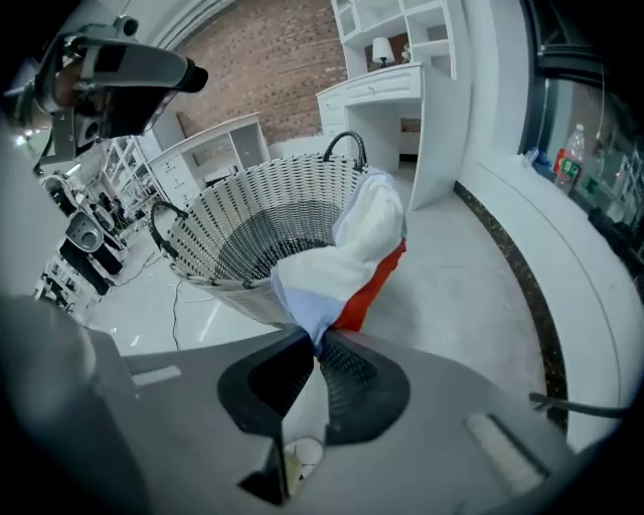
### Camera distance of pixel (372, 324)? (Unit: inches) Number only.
17.3

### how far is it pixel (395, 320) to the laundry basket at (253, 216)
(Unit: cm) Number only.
55.1

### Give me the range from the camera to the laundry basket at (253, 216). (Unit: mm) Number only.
427

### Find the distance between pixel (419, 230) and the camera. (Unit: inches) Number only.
26.9

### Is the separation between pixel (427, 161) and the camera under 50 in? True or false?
true

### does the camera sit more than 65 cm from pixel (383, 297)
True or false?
false

